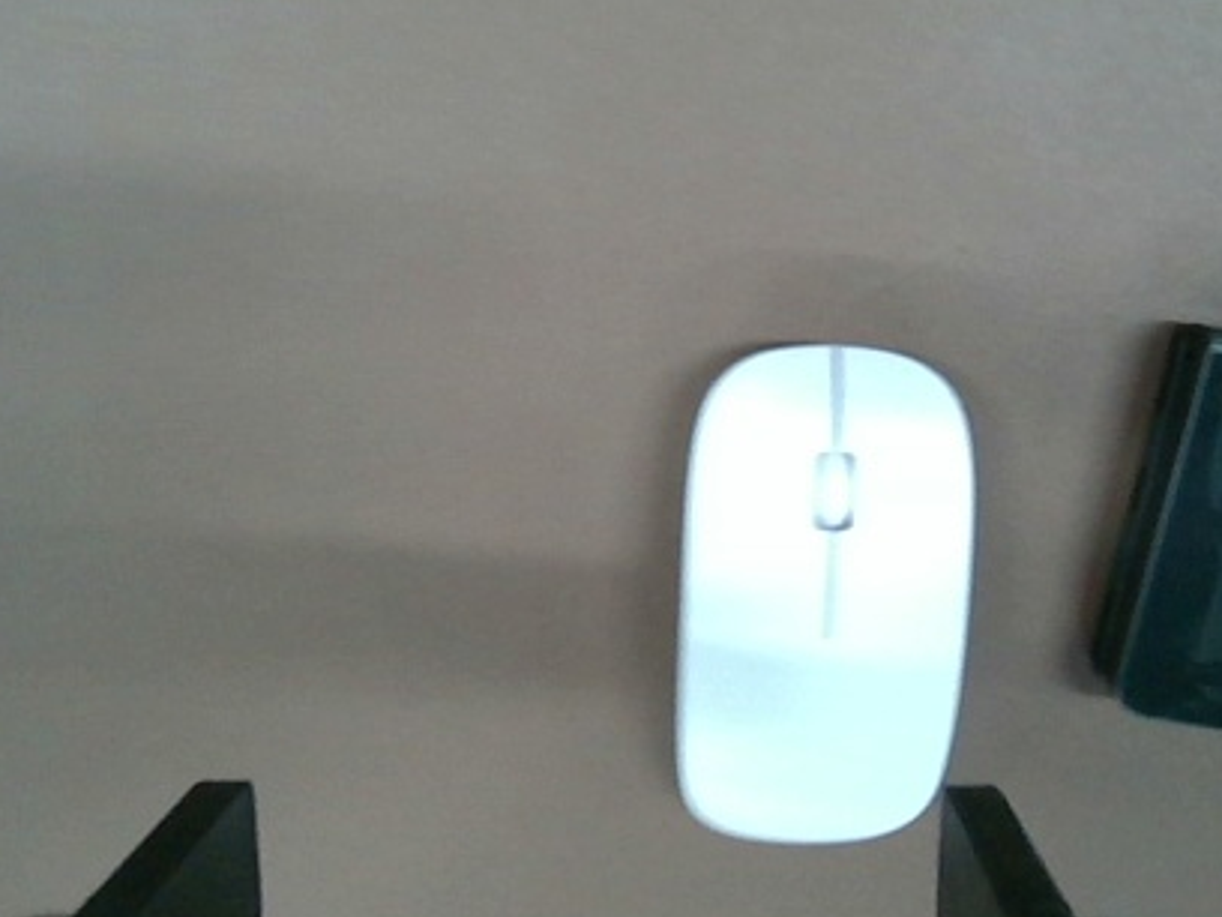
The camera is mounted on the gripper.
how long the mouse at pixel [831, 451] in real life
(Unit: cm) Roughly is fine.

11

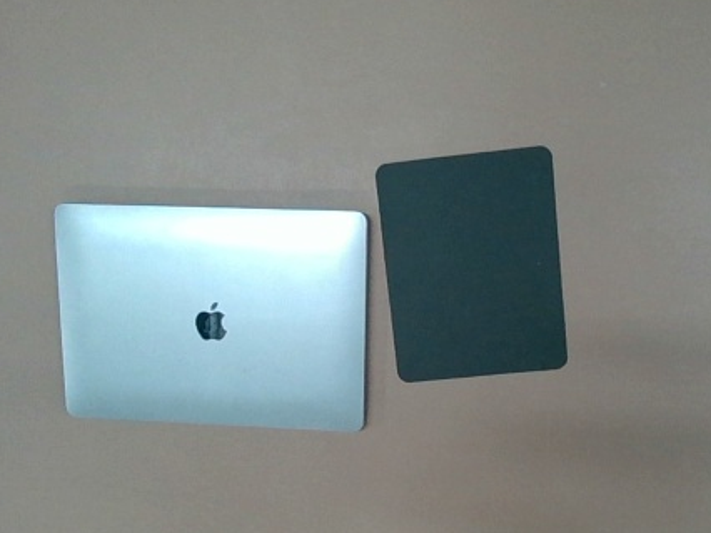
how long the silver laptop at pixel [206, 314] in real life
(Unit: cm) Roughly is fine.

30

